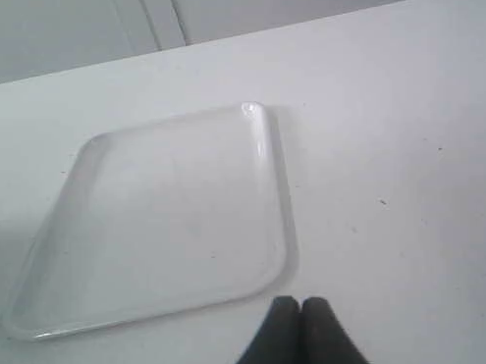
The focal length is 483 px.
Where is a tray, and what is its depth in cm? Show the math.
Position in the image: (159, 216)
Endpoints: (32, 246), (288, 192)
Apparent size = √((288 − 32)² + (246 − 192)²) = 262 px
Physical size ≈ 20.3 cm
Depth = focal length × physical size / apparent size = 483 × 20.3 / 262 = 37.4 cm
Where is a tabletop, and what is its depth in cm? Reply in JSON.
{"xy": [473, 236], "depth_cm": 30.9}
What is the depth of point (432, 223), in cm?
32.3
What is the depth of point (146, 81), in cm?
57.2
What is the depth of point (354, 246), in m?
0.32
